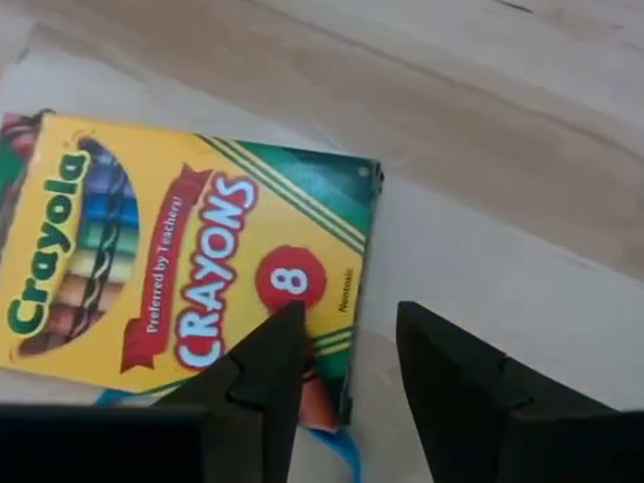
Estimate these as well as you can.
1. distance from camera to pixel (24,150)? No need to be exact. Tell me briefly.
About 13 centimetres.
2. Does pixel (440,187) fall at a range of less than 5 centimetres from the camera?
no
3. What's the distance to pixel (153,252) from the camera position? No need to be exact. Answer in a sentence.
That's 12 centimetres.
4. How far would I have to move to get from pixel (153,252) to pixel (246,311) in a straight line? No need to be exact. Tell me briefly.
roughly 3 centimetres
5. From the camera, how far is pixel (639,295)? No need to be exact. Tell me briefly.
Around 12 centimetres.
